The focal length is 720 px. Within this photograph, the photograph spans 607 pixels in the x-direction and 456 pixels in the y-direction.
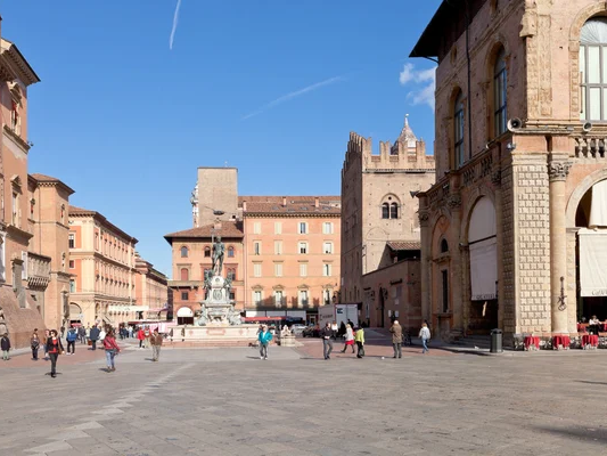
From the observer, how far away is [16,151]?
4730 centimetres

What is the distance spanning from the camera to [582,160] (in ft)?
98.5

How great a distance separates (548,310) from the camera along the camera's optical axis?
29.2m

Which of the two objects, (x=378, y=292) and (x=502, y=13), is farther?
(x=378, y=292)

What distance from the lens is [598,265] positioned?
30428 mm

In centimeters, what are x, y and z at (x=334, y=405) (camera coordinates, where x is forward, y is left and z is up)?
(1403, -60, -344)

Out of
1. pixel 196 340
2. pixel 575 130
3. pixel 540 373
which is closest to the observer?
pixel 540 373

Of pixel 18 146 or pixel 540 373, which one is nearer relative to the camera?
pixel 540 373

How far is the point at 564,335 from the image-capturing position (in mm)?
28808

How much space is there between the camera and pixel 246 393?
53.4ft

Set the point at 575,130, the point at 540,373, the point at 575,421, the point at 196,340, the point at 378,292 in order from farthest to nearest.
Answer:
1. the point at 378,292
2. the point at 196,340
3. the point at 575,130
4. the point at 540,373
5. the point at 575,421

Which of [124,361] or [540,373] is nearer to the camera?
[540,373]

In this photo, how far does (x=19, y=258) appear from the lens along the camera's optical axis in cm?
4603

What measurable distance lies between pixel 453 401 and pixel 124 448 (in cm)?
696

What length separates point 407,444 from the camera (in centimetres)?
990

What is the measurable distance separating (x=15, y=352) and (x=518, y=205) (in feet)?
87.7

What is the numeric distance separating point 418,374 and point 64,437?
480 inches

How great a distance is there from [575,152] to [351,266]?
47.3 metres

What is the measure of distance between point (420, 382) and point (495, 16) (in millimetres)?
21213

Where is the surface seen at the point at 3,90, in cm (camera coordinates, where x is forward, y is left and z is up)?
(4353, 1811, 830)

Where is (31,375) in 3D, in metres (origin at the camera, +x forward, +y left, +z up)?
(23.42, 8.86, -4.80)

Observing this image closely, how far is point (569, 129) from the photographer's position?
29.4 m

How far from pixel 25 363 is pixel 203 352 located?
337 inches
